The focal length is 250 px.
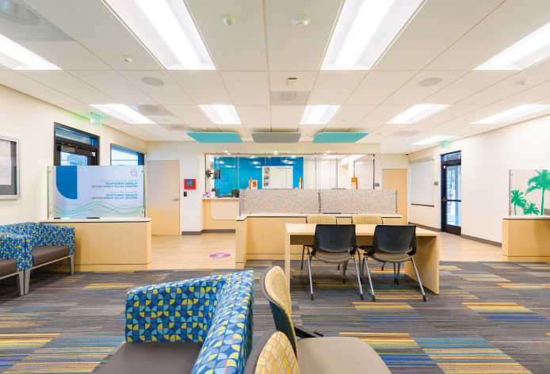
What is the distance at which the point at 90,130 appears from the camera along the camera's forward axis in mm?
5676

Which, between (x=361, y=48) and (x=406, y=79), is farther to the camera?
(x=406, y=79)

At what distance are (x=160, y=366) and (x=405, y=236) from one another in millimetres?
3122

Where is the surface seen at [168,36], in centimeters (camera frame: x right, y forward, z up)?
(-116, 278, 165)

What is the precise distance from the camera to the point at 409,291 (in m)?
3.54

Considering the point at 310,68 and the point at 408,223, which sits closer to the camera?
the point at 310,68

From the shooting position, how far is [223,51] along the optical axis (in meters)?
2.89

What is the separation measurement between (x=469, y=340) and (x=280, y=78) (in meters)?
3.64

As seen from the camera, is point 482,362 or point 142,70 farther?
point 142,70

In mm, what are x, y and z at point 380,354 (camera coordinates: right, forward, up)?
(910, 2189, -1441)

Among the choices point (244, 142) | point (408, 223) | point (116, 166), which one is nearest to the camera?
point (116, 166)

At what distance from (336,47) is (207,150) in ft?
19.9

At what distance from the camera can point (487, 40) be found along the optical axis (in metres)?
2.64

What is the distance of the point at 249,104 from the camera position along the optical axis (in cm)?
465

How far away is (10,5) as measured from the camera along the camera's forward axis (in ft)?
7.35

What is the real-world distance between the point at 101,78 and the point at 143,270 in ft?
10.3

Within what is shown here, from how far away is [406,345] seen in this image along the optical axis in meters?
2.32

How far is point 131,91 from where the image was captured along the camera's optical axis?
4.02 m

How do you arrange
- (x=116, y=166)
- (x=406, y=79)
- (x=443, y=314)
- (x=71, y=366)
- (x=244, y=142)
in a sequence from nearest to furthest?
(x=71, y=366) → (x=443, y=314) → (x=406, y=79) → (x=116, y=166) → (x=244, y=142)

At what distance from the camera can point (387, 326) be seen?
8.72 ft

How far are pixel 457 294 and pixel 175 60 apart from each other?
482 centimetres

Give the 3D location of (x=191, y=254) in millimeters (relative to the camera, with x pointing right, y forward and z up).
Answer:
(-1827, 5566, -1481)

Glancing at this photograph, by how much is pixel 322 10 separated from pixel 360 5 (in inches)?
18.0
